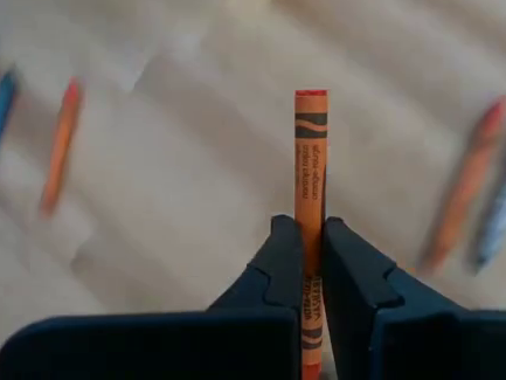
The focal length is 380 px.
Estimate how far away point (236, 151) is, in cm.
22.7
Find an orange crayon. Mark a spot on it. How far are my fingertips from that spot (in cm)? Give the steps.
Where the fingertips would meet: at (318, 234), depth ≈ 10.9 cm
Orange crayon: at (70, 101), depth ≈ 25.3 cm
Forward = object depth − fingertip depth = 25.3 − 10.9 = 14.4 cm
Right of the fingertips ≈ -15.2 cm
Down from the fingertips ≈ -6.4 cm
Total distance = √(forward² + right² + down²) = √(14.4² + (-15.2)² + (-6.4)²) = 21.9 cm
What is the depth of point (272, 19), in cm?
21.8
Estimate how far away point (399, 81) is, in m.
0.20
